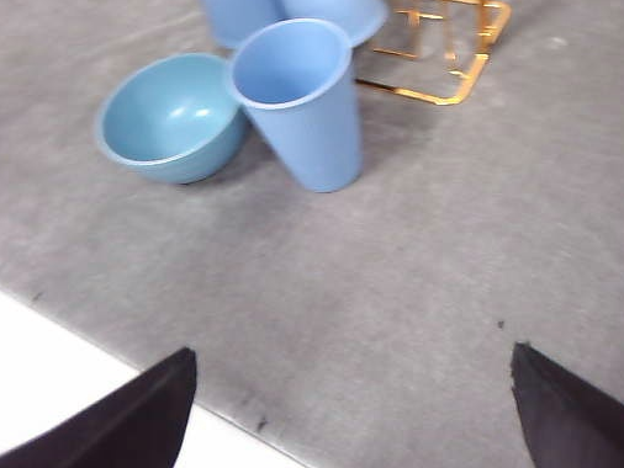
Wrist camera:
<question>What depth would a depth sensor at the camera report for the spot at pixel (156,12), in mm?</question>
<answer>637 mm</answer>
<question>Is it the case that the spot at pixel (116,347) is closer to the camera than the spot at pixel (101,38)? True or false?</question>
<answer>True</answer>
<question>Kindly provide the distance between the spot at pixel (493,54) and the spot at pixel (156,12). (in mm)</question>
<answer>382 mm</answer>
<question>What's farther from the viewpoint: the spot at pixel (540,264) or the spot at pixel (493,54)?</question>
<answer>The spot at pixel (493,54)</answer>
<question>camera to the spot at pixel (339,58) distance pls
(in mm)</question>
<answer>364 mm</answer>
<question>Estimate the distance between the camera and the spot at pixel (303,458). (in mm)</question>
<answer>330 mm</answer>
